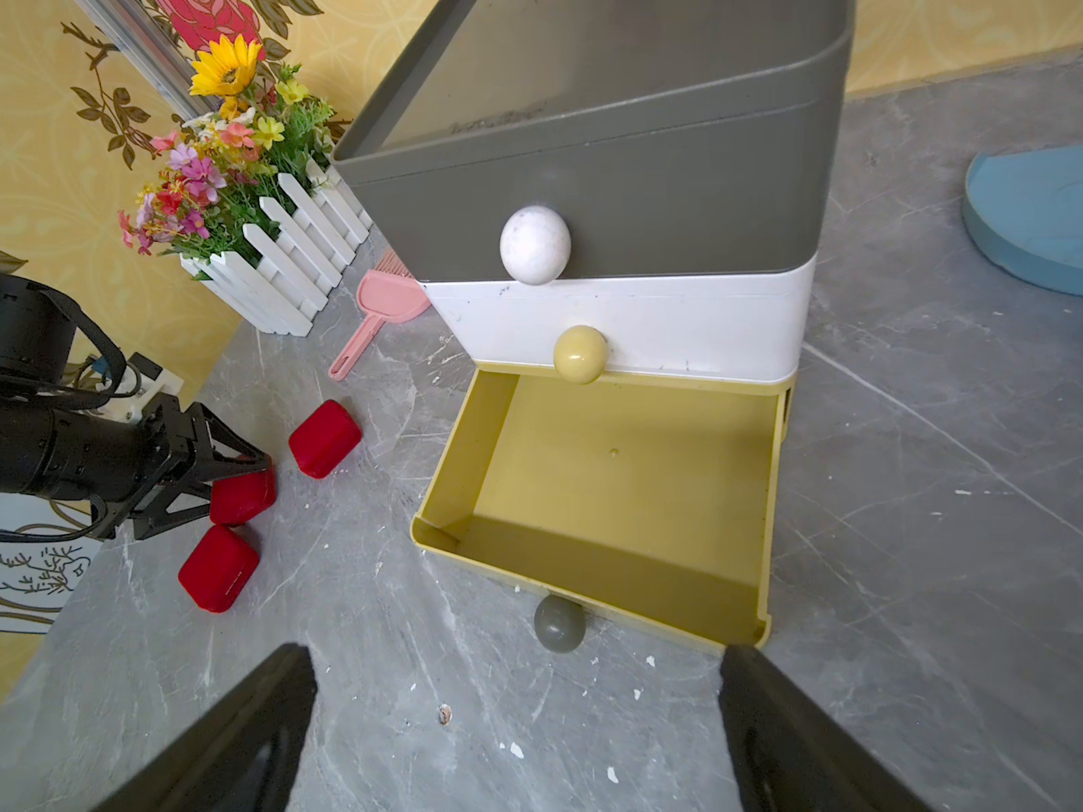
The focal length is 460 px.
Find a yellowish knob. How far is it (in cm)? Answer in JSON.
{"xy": [581, 350], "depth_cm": 23.2}
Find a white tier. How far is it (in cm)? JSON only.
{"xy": [721, 325], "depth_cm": 20.3}
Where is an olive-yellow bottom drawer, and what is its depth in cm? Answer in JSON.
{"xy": [604, 492], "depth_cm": 30.8}
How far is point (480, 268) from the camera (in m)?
0.228
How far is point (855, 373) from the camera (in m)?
0.287
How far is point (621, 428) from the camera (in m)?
0.326
